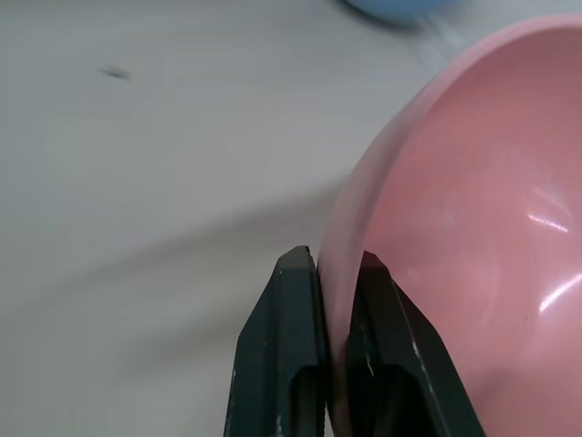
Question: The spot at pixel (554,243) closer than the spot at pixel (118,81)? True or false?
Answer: true

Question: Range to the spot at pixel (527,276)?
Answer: ~14.2 centimetres

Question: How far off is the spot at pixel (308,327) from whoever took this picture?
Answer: ~6.1 centimetres

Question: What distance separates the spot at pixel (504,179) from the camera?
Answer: ~13.2 centimetres

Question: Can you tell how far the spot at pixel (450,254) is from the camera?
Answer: ~13.0 centimetres

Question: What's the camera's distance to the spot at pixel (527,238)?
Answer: ~14.1 centimetres

